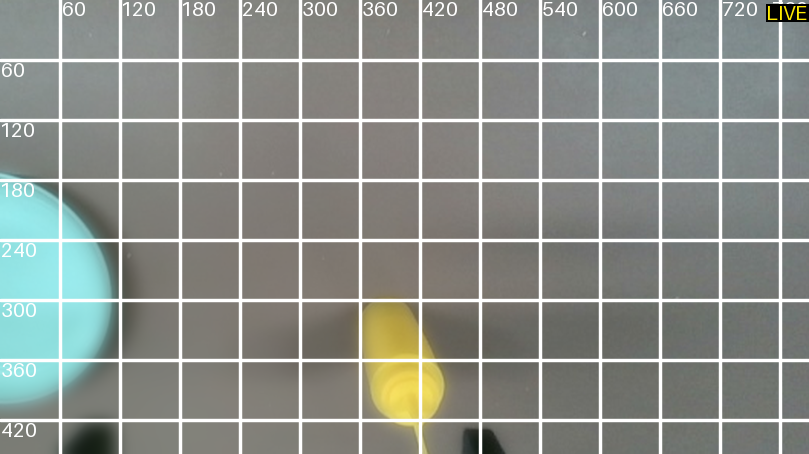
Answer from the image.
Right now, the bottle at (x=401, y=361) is 23 cm from the gripper tips.
